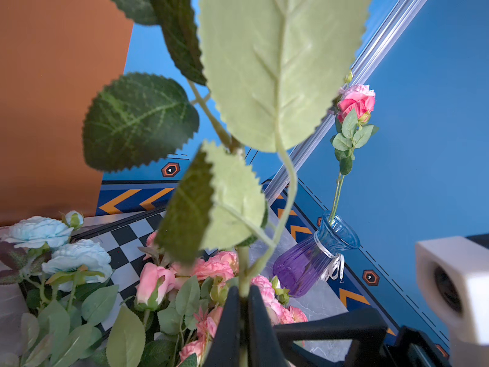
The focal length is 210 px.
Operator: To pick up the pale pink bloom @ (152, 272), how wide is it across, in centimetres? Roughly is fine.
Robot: ~4 cm
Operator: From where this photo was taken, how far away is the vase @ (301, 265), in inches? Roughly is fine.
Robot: ~20 in
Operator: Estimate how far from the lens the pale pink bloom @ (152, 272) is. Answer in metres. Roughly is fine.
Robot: ~0.31 m
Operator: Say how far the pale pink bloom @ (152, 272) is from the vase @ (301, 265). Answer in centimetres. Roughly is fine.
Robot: ~35 cm
